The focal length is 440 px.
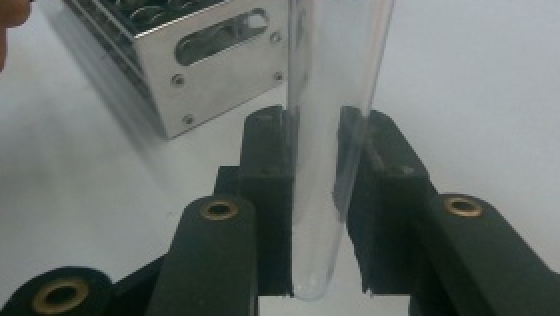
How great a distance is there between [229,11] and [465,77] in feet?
0.542

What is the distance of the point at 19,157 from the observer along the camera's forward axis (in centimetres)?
27.8

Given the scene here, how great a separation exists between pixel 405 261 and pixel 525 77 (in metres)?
0.262

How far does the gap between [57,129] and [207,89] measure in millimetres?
111

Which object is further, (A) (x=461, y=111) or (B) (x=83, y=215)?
(A) (x=461, y=111)

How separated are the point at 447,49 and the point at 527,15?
0.276ft

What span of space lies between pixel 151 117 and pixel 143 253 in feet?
0.352

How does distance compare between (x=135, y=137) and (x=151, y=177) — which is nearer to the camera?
(x=151, y=177)

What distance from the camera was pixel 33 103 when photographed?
0.317 metres

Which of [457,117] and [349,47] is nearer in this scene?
[349,47]

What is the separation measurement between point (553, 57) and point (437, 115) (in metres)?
0.107

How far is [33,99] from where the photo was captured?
1.052 ft

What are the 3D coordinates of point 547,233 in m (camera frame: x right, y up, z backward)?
(0.129, -0.036, -0.208)

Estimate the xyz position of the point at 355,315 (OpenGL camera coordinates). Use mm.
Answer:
(33, -68, -189)

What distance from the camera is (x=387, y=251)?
0.079 m

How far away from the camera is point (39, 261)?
223mm

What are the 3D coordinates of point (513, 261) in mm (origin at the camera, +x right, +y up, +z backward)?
(33, -14, -61)

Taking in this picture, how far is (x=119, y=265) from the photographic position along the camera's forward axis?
0.217 m

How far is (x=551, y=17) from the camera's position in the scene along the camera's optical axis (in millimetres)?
336

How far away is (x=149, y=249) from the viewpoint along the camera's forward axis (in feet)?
0.728

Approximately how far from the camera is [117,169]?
0.264 meters

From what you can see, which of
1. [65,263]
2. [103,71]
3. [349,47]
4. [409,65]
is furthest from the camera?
[103,71]

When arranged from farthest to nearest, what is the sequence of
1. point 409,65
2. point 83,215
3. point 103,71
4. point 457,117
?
point 103,71
point 409,65
point 457,117
point 83,215
